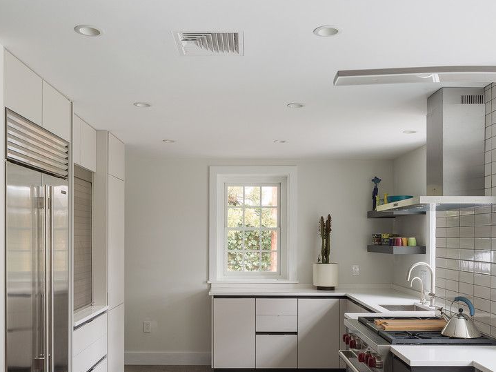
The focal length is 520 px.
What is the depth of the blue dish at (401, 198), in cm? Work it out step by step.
Edge pixels: (387, 200), (413, 196)
True span ≈ 22.8 cm
Span in the image = √((413 − 387)² + (200 − 196)²) = 26 px
Distance from the camera = focal length × true span / span in the image = 520 × 22.8 / 26 = 456.0 cm
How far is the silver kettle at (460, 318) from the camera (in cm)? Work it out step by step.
Edge pixels: (460, 296), (460, 338)
True span ≈ 22.8 cm
Span in the image = 338 − 296 = 42 px
Distance from the camera = focal length × true span / span in the image = 520 × 22.8 / 42 = 282.3 cm
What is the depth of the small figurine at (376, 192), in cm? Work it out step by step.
Edge pixels: (375, 176), (375, 208)
True span ≈ 34.6 cm
Span in the image = 208 − 176 = 32 px
Distance from the camera = focal length × true span / span in the image = 520 × 34.6 / 32 = 562.2 cm
